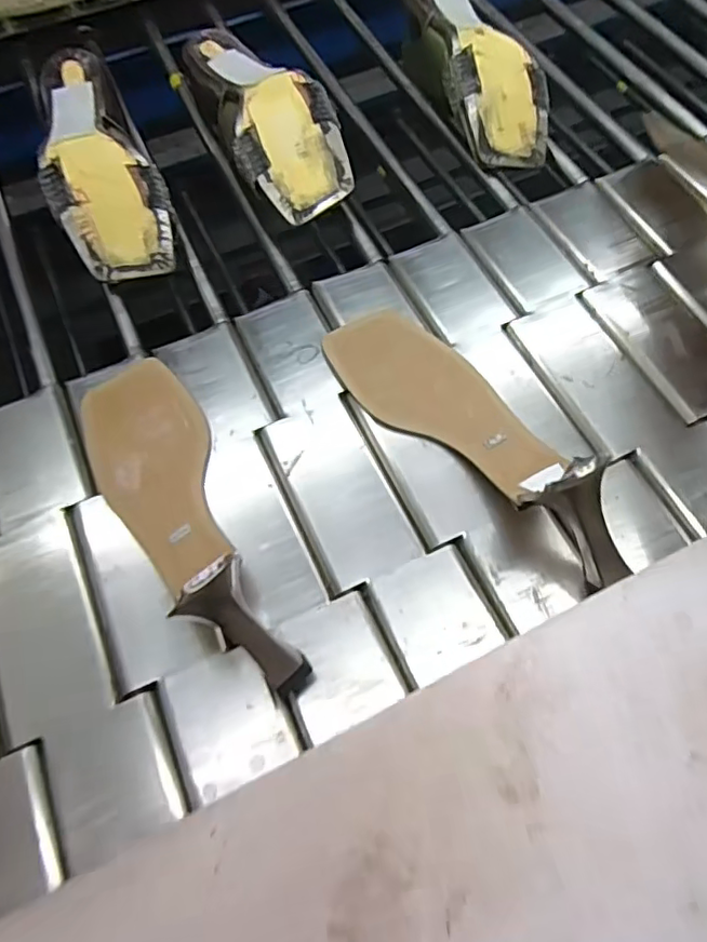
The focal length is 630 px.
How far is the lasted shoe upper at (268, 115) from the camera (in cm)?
51.1
